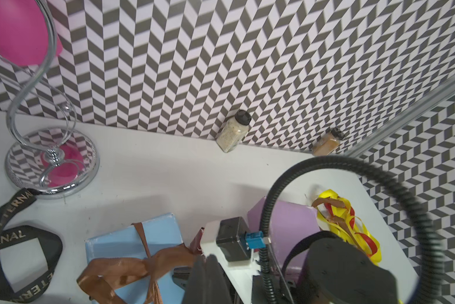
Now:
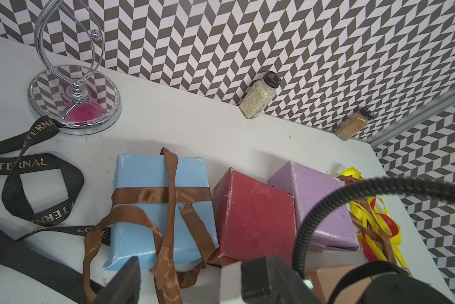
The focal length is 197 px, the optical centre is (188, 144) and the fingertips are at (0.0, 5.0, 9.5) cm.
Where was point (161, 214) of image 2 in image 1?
[135, 286]
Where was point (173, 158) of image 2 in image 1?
[141, 229]
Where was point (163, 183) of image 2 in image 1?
[137, 250]
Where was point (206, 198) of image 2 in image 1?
[181, 259]
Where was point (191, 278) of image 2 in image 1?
out of view
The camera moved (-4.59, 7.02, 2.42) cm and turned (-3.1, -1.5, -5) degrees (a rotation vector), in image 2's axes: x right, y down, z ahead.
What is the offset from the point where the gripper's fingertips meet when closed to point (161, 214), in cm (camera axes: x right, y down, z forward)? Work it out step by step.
In image 1: (135, 286)
Lens distortion: small, but non-square pixels can throw off triangulation
Depth by eye ≈ 26.3 cm
Right of the camera ≈ -3.7 cm
Down from the camera ≈ 8.8 cm
Offset = (right, down, depth) - fingertips = (-3.7, 8.8, 26.3) - (0.0, 5.0, 9.5) = (-3.7, 3.8, 16.8) cm
Would closing now pinch that exact spot? no
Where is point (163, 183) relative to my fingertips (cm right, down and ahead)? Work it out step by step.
In image 1: (137, 250)
Lens distortion: small, but non-square pixels can throw off triangulation
Depth by eye ≈ 28.4 cm
Right of the camera ≈ -3.7 cm
Down from the camera ≈ 5.3 cm
Offset = (right, down, depth) - fingertips = (-3.7, 5.3, 28.4) - (0.0, 5.0, 9.5) = (-3.7, 0.3, 18.9) cm
Would closing now pinch that exact spot? no
